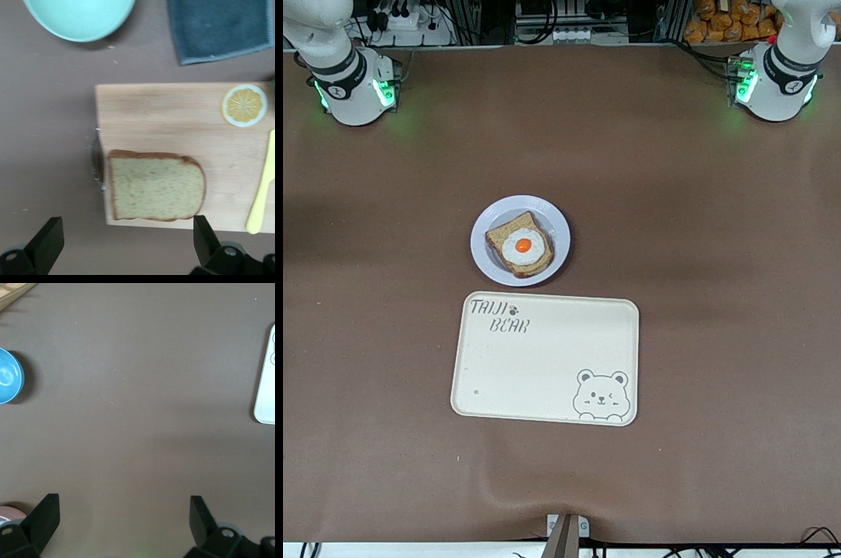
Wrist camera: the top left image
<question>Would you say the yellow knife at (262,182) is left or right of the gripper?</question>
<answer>right</answer>
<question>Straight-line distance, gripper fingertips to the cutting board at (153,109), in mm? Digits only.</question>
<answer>186</answer>
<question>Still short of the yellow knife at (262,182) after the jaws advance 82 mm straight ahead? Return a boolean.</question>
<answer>True</answer>
